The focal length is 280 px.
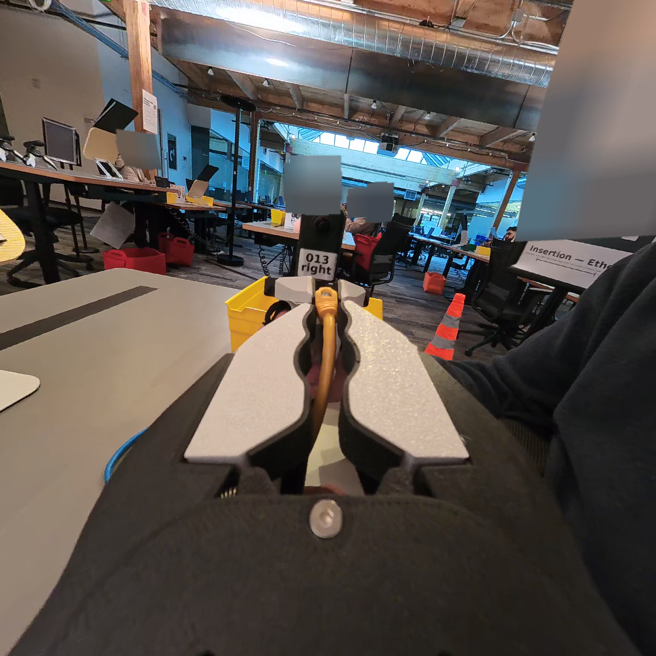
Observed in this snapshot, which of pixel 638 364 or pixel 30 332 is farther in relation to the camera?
pixel 30 332

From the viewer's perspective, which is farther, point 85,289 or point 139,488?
point 85,289

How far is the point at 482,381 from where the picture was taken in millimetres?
374

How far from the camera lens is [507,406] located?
365 mm

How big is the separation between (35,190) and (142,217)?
109.6 centimetres

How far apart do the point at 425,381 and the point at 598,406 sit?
284 millimetres

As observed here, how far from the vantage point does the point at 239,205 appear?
4704 mm

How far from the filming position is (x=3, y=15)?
438.6 cm

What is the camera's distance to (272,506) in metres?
0.051

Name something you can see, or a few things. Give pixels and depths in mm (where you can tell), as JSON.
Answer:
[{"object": "grey table", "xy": [106, 354], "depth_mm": 441}, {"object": "orange ethernet cord", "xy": [326, 358]}, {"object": "blue cable", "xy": [119, 452]}]

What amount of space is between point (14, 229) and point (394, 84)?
460.4 centimetres

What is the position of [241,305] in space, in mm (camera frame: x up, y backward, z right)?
(42, -525, -165)

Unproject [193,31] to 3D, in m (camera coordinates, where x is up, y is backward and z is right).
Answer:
(3.719, -3.458, -1.693)

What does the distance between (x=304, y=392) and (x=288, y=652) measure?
0.162ft

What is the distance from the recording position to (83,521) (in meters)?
0.231

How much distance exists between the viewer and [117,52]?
4809mm

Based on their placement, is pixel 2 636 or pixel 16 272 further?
pixel 16 272

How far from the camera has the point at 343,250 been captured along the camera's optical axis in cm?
183.1
